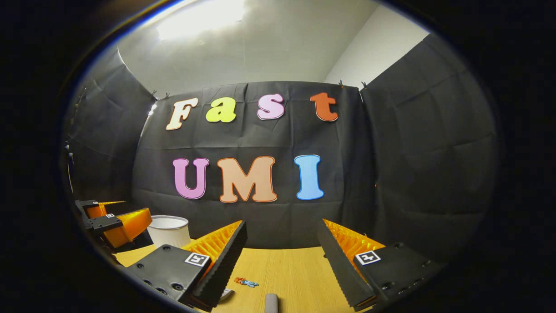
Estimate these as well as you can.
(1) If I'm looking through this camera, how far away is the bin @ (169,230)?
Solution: 13.9 inches
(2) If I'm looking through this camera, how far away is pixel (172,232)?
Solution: 14.1 inches
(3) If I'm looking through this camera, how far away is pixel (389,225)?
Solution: 25.7 inches
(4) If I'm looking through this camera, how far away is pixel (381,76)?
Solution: 32.4 inches
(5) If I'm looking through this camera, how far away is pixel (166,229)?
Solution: 13.6 inches
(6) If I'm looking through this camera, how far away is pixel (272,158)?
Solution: 34.9 inches
